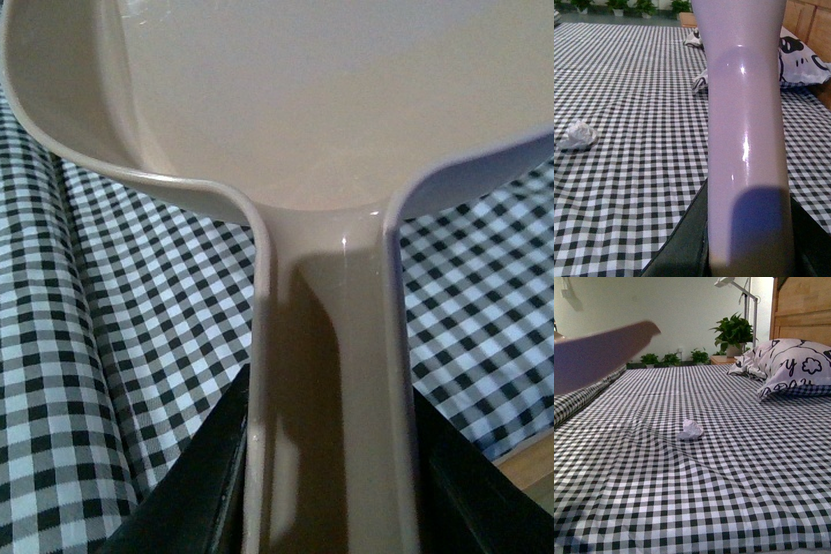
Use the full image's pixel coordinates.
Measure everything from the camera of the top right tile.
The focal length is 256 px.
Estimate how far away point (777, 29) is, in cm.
9.2
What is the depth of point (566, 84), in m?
0.738
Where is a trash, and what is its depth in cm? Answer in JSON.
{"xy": [577, 134], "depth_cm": 49.9}
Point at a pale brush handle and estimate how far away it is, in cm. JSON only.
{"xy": [746, 117], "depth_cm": 7.7}
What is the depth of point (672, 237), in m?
0.068
